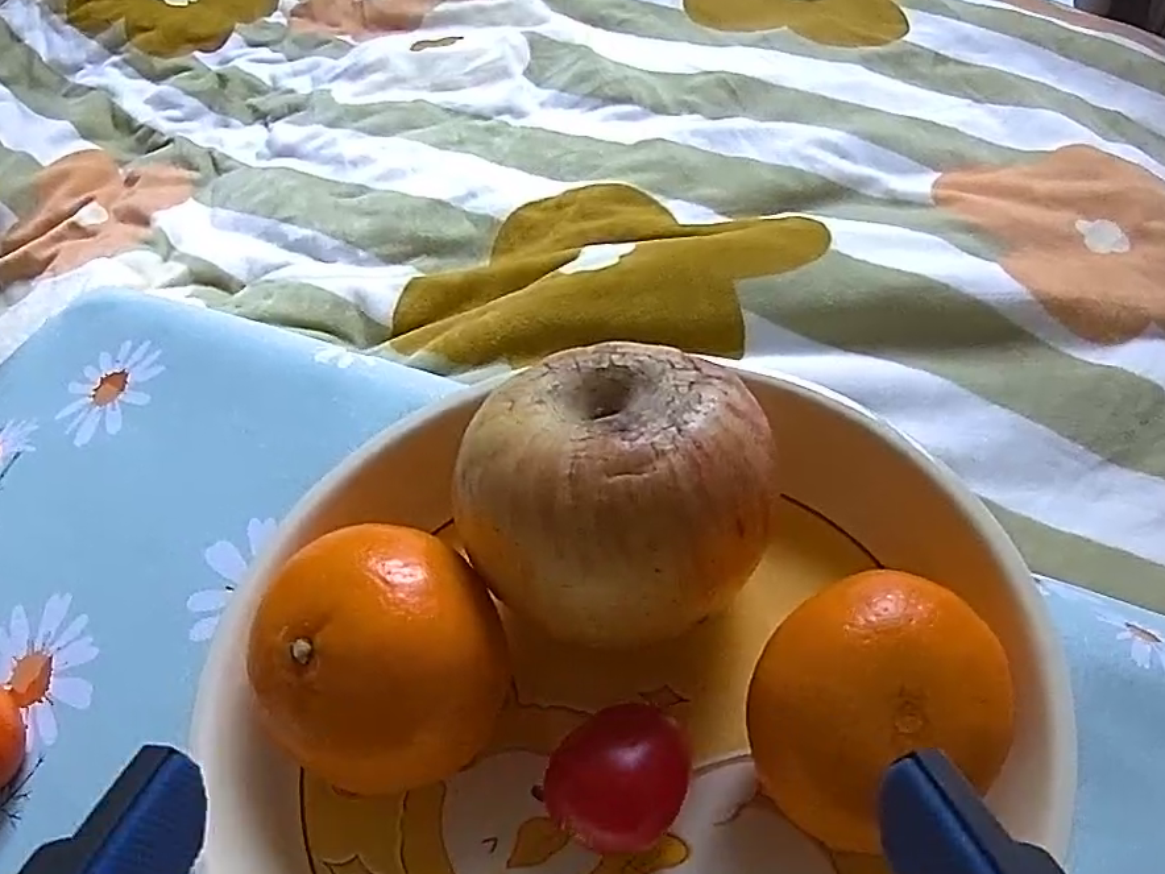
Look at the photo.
If the screen darkens row by row starting at the bottom, which of the small red fruit at 617,774 or the large apple at 610,495 goes dark first? The small red fruit
Which of the small red fruit at 617,774 or the large apple at 610,495 sits with a smaller gap to the image's upper border? The large apple
